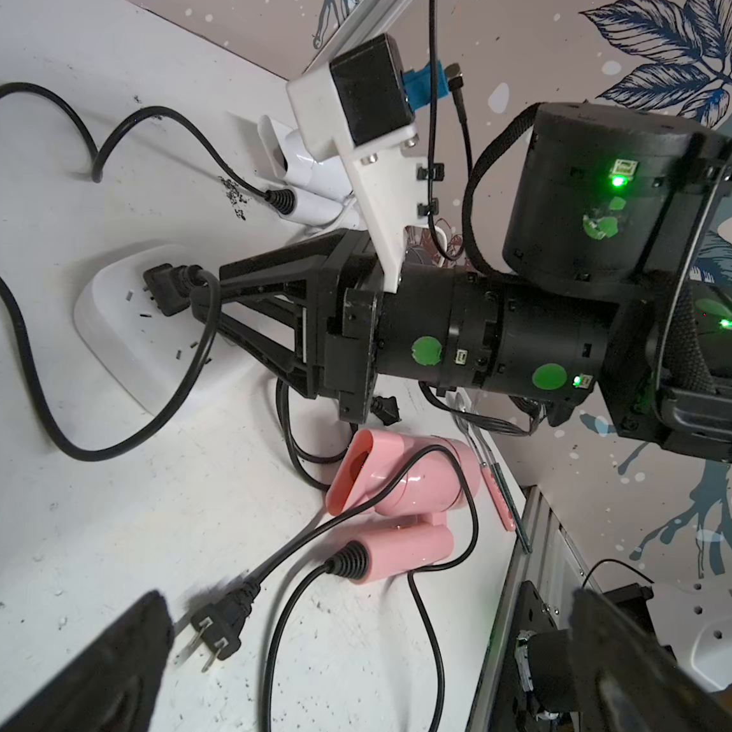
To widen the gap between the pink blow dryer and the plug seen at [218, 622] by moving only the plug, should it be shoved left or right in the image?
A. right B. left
B.

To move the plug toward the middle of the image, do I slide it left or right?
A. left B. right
B.

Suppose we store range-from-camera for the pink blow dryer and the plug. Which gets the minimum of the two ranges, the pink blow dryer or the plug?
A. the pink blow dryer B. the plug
B.

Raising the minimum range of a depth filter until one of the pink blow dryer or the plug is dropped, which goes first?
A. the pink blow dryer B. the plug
B.

